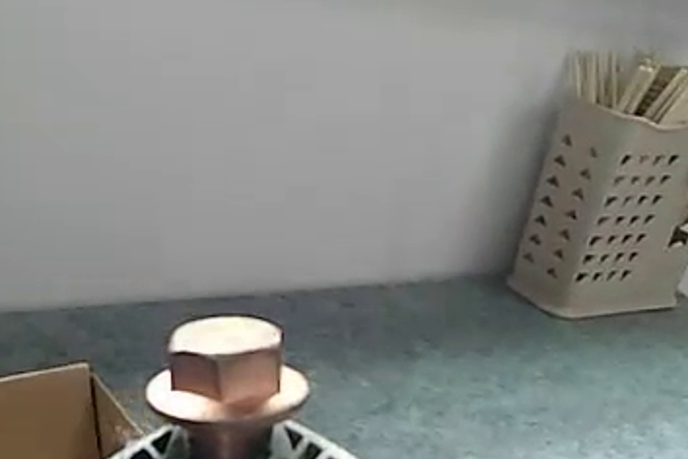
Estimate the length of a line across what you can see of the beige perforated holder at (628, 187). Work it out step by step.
Physical size ≈ 15.3 cm
Edge pixels: (591, 315), (653, 125)
Size in pixels = √((653 - 591)² + (315 - 125)²) = 200 px
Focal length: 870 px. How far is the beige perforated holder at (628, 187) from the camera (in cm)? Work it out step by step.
Distance = focal length · physical size / size in pixels = 870 · 15.3 / 200 = 66.6 cm
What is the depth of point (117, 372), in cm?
49.6
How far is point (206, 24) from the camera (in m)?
0.507
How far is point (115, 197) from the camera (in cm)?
53.5
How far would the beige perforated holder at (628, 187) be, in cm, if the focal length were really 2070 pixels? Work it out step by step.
Distance = focal length · physical size / size in pixels = 2070 · 15.3 / 200 = 158.4 cm
